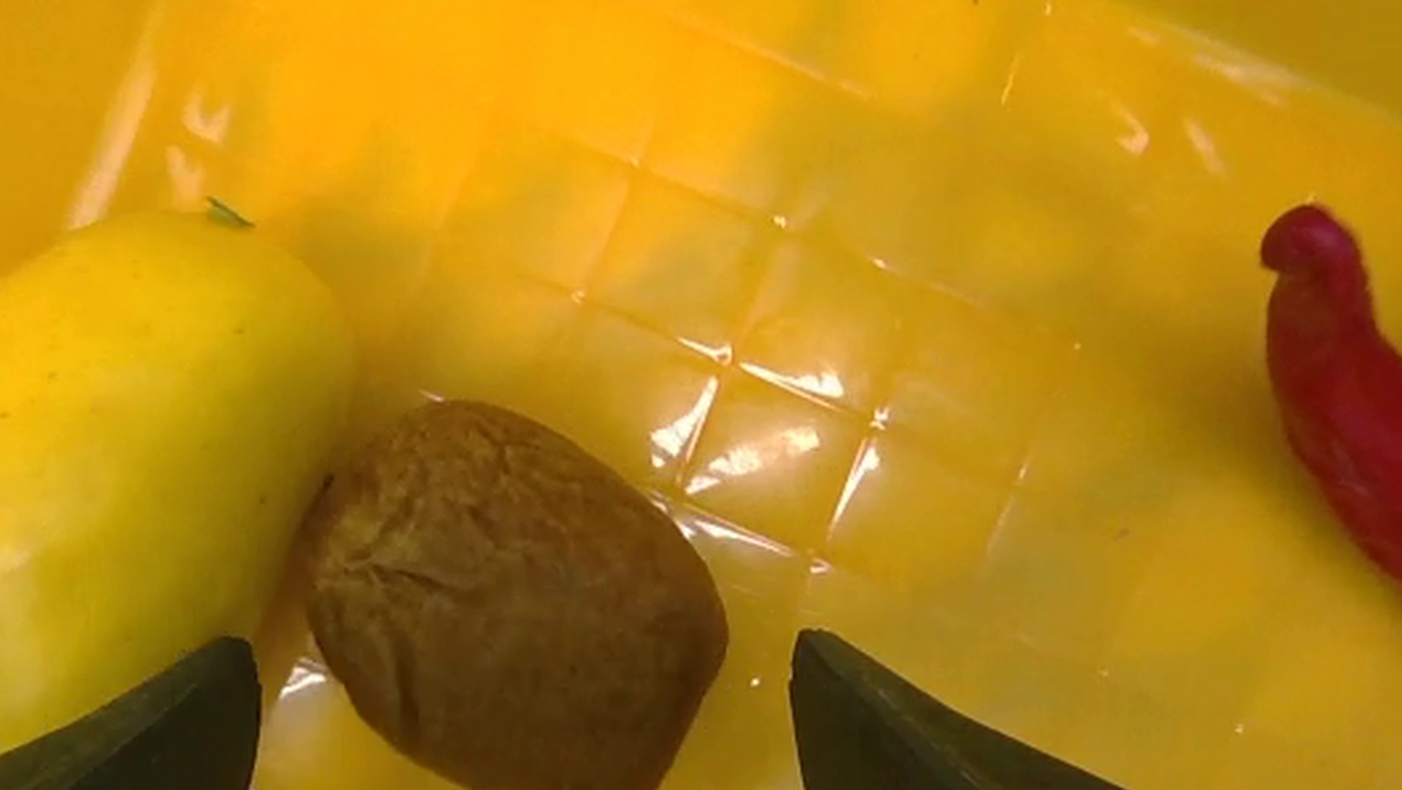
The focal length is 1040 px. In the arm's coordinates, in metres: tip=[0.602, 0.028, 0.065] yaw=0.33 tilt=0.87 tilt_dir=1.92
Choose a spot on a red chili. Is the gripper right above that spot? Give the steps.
Red chili: at (1337, 369)
Where the gripper would land: (521, 657)
Offset right in the picture: about 0.117 m
Offset up in the picture: about 0.040 m
Picture right, in the arm's axes = (cos(yaw), sin(yaw)) = (cos(0.33), sin(0.33)) = (0.946, 0.324)
Picture up, in the arm's axes = (-sin(yaw), cos(yaw)) = (-0.324, 0.946)
Move = offset right * picture right + offset up * picture up = 0.117 * (0.946, 0.324) + 0.040 * (-0.324, 0.946) = (0.098, 0.076) m
Target = tip + move = (0.602, 0.028) + (0.098, 0.076) = (0.700, 0.104) m
Length of the move = sqrt(0.098^2 + 0.076^2) = 0.124 m
Lined up (within 0.02 m)? 0.124 >= 0.02, so no
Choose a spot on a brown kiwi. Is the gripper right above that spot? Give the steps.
Brown kiwi: at (518, 619)
Where the gripper would land: (521, 657)
Offset right in the picture: about 0.000 m
Offset up in the picture: about 0.006 m
Picture right, in the arm's axes = (cos(yaw), sin(yaw)) = (cos(0.33), sin(0.33)) = (0.946, 0.324)
Picture up, in the arm's axes = (-sin(yaw), cos(yaw)) = (-0.324, 0.946)
Move = offset right * picture right + offset up * picture up = 0.000 * (0.946, 0.324) + 0.006 * (-0.324, 0.946) = (-0.002, 0.006) m
Target = tip + move = (0.602, 0.028) + (-0.002, 0.006) = (0.600, 0.034) m
Length of the move = sqrt((-0.002)^2 + 0.006^2) = 0.006 m
Lined up (within 0.02 m)? 0.006 < 0.02, so yes
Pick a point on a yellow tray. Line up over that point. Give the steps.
Yellow tray: at (849, 216)
Where the gripper would land: (521, 657)
Offset right in the picture: about 0.056 m
Offset up in the picture: about 0.072 m
Picture right, in the arm's axes = (cos(yaw), sin(yaw)) = (cos(0.33), sin(0.33)) = (0.946, 0.324)
Picture up, in the arm's axes = (-sin(yaw), cos(yaw)) = (-0.324, 0.946)
Move = offset right * picture right + offset up * picture up = 0.056 * (0.946, 0.324) + 0.072 * (-0.324, 0.946) = (0.030, 0.086) m
Target = tip + move = (0.602, 0.028) + (0.030, 0.086) = (0.632, 0.114) m
Length of the move = sqrt(0.030^2 + 0.086^2) = 0.091 m
Lined up already (within 0.02 m)? 0.091 >= 0.02, so no
